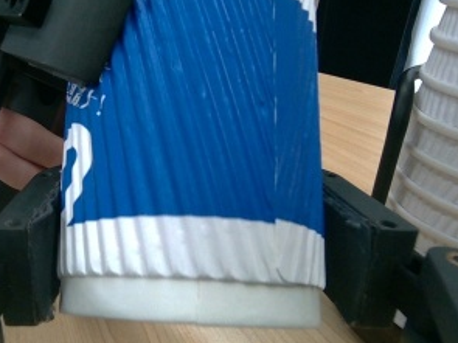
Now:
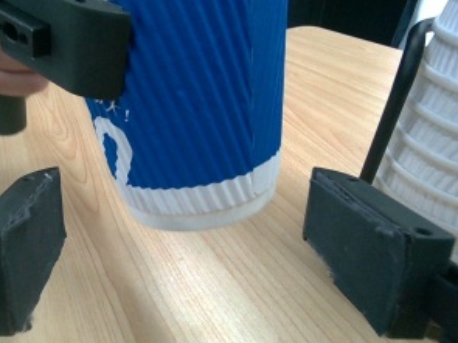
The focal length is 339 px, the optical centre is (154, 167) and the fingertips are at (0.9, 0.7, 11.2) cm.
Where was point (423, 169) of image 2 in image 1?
[428, 214]
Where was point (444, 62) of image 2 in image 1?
[435, 107]
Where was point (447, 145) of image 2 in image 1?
[450, 189]
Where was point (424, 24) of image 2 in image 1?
[412, 71]
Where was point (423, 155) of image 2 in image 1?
[426, 200]
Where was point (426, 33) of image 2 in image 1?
[414, 80]
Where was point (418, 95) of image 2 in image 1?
[414, 140]
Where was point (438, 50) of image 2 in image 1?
[428, 96]
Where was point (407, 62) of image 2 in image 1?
[399, 110]
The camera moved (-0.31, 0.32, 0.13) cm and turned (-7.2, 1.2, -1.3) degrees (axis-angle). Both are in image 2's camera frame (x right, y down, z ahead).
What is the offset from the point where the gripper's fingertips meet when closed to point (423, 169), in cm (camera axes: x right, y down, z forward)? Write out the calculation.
Match in image 1: (428, 214)
Lens distortion: small
With the camera's turn undone = (428, 214) rotated by (7.2, -1.2, 1.3) degrees = (413, 177)
Parallax in x = 413 - 423 = -10 px
Pixels from centre = 413 - 154 = 259 px
Depth = (focal length · move right - pixels from centre · move ahead) / parallax = (339 · (-0.31) - 259 · 0.13) / (-10) = (-105.09 - 33.67) / (-10) = -138.76 / (-10) = 13.9 cm
Right of the camera ≈ 11.2 cm
Down from the camera ≈ 0.1 cm
Offset = (right, down, depth) - fingertips = (11.2, 0.1, 13.9) - (0.9, 0.7, 11.2) = (10.3, -0.6, 2.7) cm
Between the fingers? no
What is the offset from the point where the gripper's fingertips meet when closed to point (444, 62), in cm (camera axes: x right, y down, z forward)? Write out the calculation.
Match in image 1: (435, 107)
Lens distortion: small
With the camera's turn undone = (435, 107) rotated by (7.2, -1.2, 1.3) degrees = (433, 70)
Parallax in x = 433 - 444 = -11 px
Pixels from centre = 433 - 154 = 279 px
Depth = (focal length · move right - pixels from centre · move ahead) / parallax = (339 · (-0.31) - 279 · 0.13) / (-11) = (-105.09 - 36.27) / (-11) = -141.36 / (-11) = 12.9 cm
Right of the camera ≈ 11.2 cm
Down from the camera ≈ -4.0 cm
Offset = (right, down, depth) - fingertips = (11.2, -4.0, 12.9) - (0.9, 0.7, 11.2) = (10.3, -4.7, 1.7) cm
Between the fingers? no
